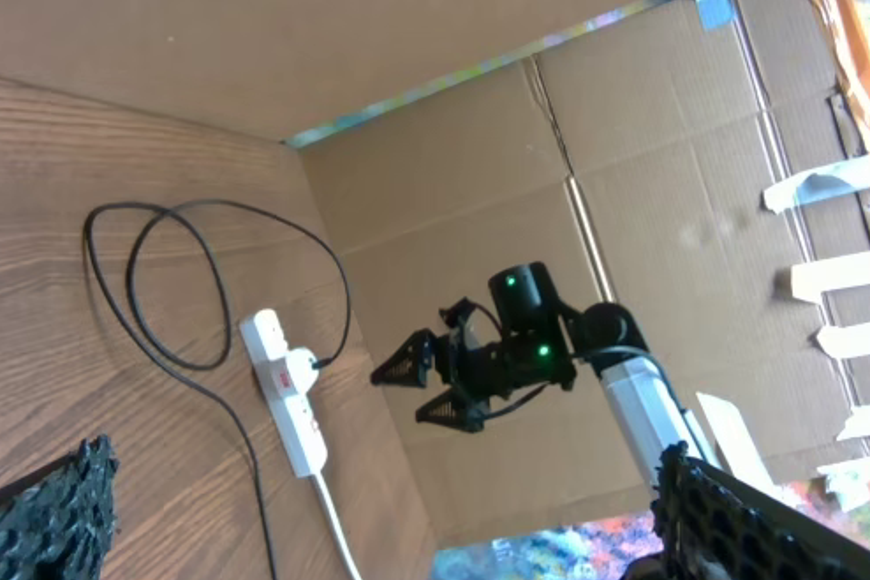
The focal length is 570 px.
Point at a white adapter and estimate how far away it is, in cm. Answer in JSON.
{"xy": [286, 371], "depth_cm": 65.9}
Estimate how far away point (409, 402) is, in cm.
107.8
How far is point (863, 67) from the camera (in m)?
0.840
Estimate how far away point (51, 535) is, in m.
0.078
